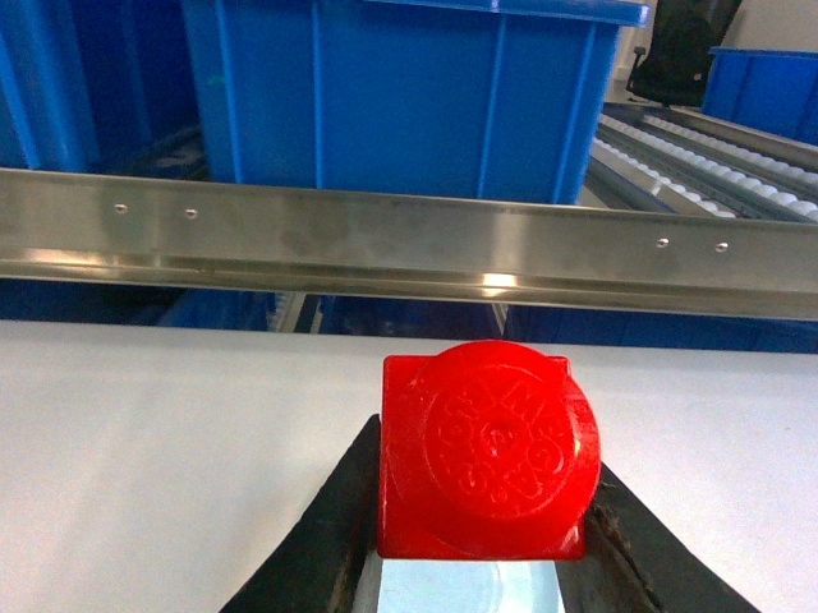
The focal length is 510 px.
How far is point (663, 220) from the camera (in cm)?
44.3
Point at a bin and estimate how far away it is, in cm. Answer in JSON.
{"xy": [464, 98], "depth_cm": 39.4}
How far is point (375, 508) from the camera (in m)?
0.075
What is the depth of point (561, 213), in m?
0.435
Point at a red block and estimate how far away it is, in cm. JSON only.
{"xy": [490, 437], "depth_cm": 6.8}
